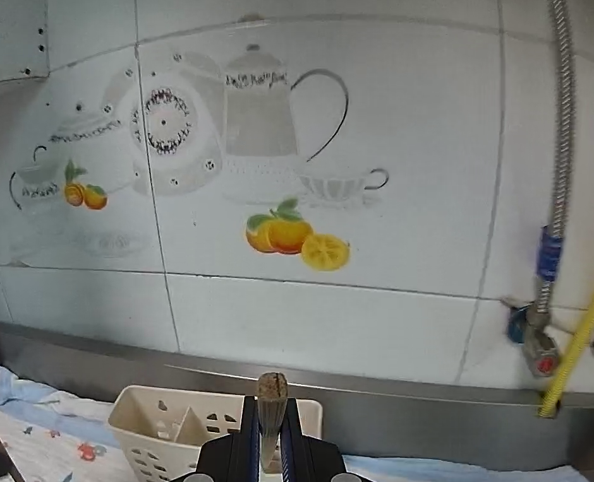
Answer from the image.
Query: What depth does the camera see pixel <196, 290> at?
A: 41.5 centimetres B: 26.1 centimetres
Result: A
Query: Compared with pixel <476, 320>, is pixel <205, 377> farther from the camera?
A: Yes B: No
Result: A
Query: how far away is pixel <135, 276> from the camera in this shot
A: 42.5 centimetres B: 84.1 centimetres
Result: A
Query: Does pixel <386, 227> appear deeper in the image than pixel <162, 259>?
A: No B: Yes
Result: A
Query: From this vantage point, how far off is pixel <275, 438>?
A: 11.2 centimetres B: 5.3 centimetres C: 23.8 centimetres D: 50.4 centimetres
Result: A
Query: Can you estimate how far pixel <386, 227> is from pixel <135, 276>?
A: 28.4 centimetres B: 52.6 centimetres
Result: A
